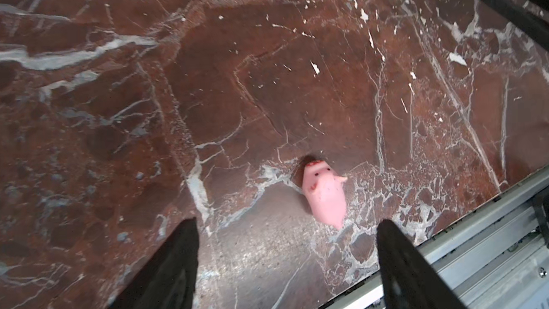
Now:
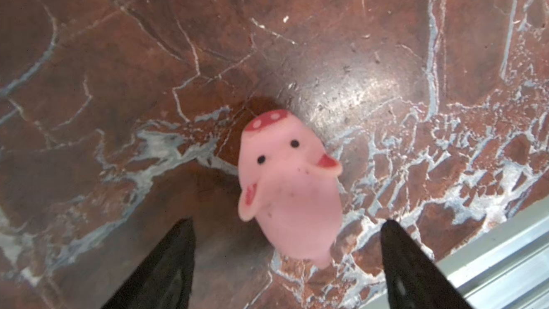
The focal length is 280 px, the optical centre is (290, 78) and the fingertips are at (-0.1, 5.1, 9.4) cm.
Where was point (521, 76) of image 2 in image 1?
[420, 158]
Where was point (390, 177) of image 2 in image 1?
[365, 203]
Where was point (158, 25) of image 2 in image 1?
[275, 122]
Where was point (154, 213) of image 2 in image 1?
[263, 205]
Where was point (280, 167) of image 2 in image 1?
[324, 179]
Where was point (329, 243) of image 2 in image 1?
[338, 236]
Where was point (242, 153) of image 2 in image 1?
[306, 175]
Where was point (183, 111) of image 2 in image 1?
[280, 158]
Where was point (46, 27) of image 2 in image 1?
[238, 119]
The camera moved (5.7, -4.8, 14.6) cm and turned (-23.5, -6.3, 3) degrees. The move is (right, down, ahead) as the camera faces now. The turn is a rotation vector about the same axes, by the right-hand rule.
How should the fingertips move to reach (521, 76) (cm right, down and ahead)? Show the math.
Same point in image 1: (420, 158)
Lens distortion: small
Without the rotation = (420, 158) rotated by (23.5, 6.3, -3) degrees = (457, 34)
Disparity in x = 457 - 521 = -64 px
Pixels from centre = 457 - 290 = 167 px
Depth = (focal length × move right - pixels from centre × move ahead) / disparity = (280 × 5.7 - 167 × 14.6) / (-64) = (1596 - 2438.2) / (-64) = -842.2 / (-64) = 13.2 cm
Right of the camera = (x - centre x) × depth / focal length = (521 - 290) × 13.2 / 280 = 10.9 cm
Down from the camera = (y - centre y) × depth / focal length = (76 - 78) × 13.2 / 280 = -0.1 cm
Offset = (right, down, depth) - fingertips = (10.9, -0.1, 13.2) - (-0.1, 5.1, 9.4) = (11.0, -5.2, 3.8) cm
Between the fingers? no
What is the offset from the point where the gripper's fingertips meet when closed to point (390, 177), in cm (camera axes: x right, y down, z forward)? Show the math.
Same point in image 1: (365, 203)
Lens distortion: small
Without the rotation = (365, 203) rotated by (23.5, 6.3, -3) degrees = (395, 78)
Disparity in y = 78 - 177 = -99 px
Pixels from centre = 78 - 78 = 0 px
Depth = (focal length × move down - pixels from centre × move ahead) / disparity = (280 × (-4.8) - 0 × 14.6) / (-99) = (-1344 - 0) / (-99) = -1344 / (-99) = 13.6 cm
Right of the camera ≈ 4.8 cm
Down from the camera ≈ 4.5 cm
Offset = (right, down, depth) - fingertips = (4.8, 4.5, 13.6) - (-0.1, 5.1, 9.4) = (4.9, -0.6, 4.2) cm
Between the fingers? no
